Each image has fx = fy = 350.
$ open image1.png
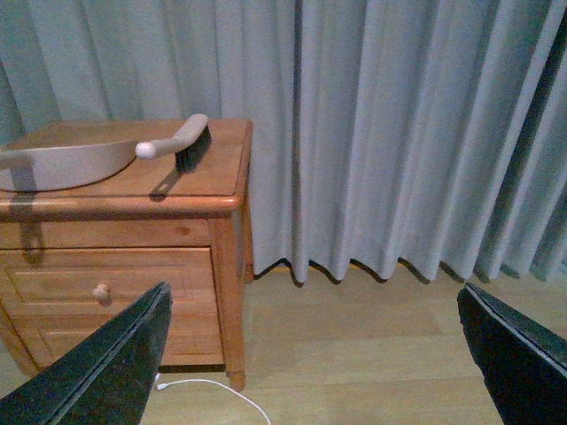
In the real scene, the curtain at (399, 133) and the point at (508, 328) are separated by 33.8 inches, point to point.
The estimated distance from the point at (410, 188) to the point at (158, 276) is 25.7 inches.
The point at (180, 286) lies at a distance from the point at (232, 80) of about 18.7 inches.
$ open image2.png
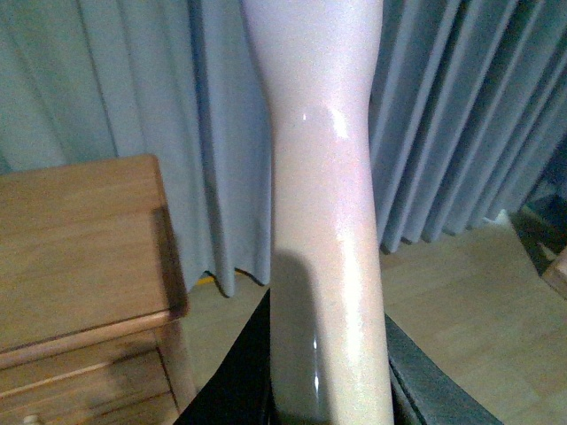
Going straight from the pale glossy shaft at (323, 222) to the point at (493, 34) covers 37.1 inches.
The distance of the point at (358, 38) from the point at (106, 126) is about 28.3 inches.
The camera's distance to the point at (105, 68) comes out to 23.8 inches.
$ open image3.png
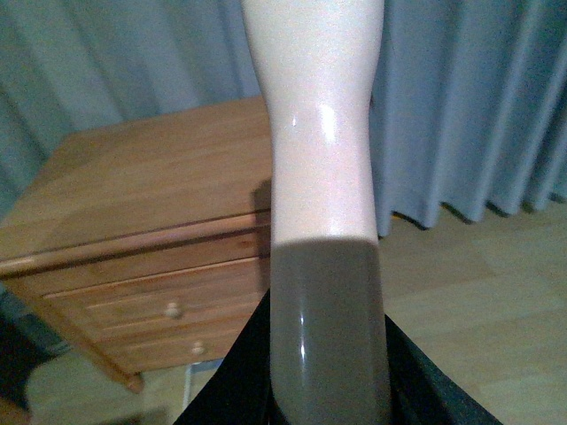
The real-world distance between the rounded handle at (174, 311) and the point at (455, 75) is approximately 26.5 inches.
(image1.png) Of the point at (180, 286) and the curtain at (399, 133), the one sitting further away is the curtain at (399, 133).
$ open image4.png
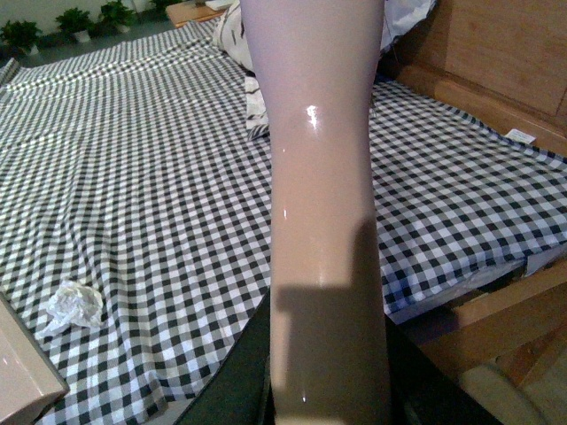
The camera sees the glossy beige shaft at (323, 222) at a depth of 2.8 inches.
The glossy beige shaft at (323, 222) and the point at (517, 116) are 23.5 inches apart.
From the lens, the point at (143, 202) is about 22.2 inches away.
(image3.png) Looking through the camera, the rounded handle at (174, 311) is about 21.8 inches away.
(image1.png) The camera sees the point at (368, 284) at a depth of 43.6 inches.
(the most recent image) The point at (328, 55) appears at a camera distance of 3.1 inches.
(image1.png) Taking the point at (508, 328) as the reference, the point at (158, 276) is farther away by 20.0 inches.
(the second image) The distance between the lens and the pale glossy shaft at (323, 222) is 2.8 inches.
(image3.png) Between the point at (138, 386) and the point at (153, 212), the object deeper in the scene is the point at (138, 386).
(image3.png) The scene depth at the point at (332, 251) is 2.8 inches.
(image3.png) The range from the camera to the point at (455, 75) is 26.8 inches.
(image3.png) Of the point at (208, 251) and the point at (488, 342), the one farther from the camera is the point at (488, 342).
